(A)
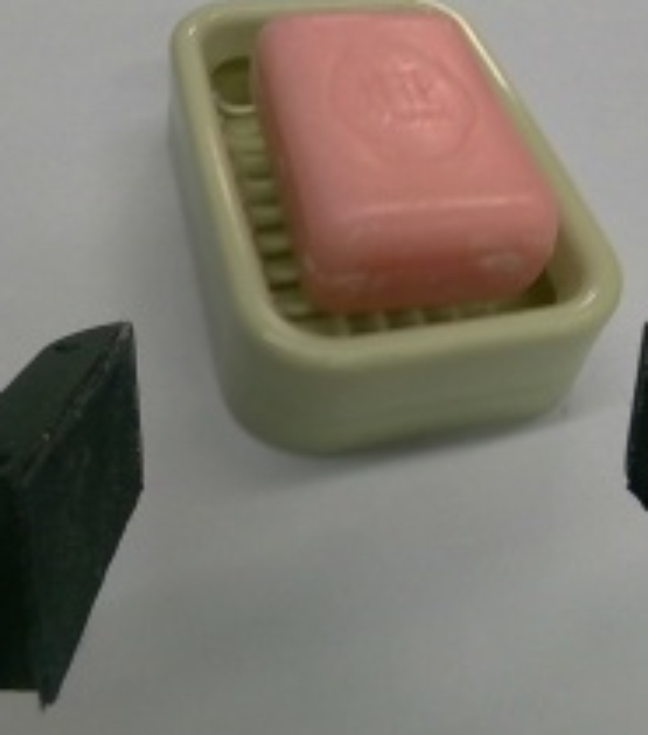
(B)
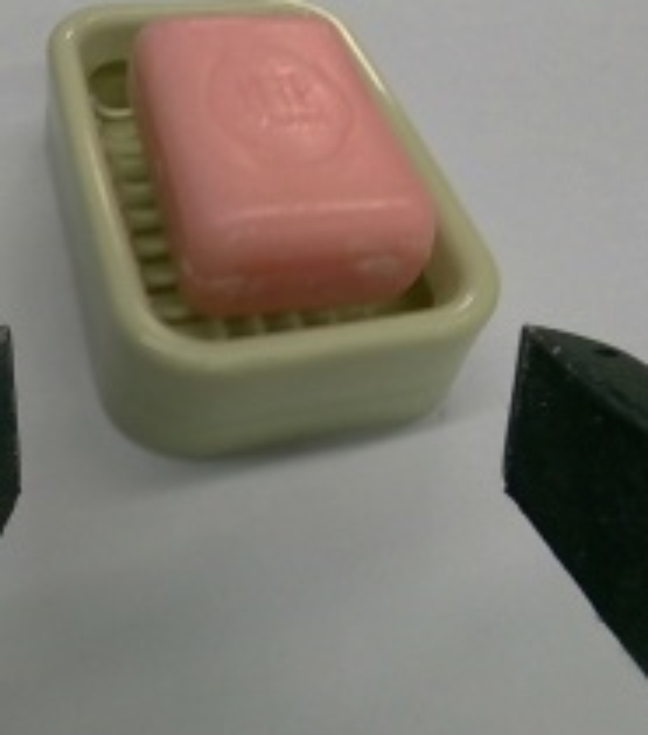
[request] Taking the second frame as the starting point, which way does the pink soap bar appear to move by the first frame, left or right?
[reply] right
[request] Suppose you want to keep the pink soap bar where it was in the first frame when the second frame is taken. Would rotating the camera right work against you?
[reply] yes
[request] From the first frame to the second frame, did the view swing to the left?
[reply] no
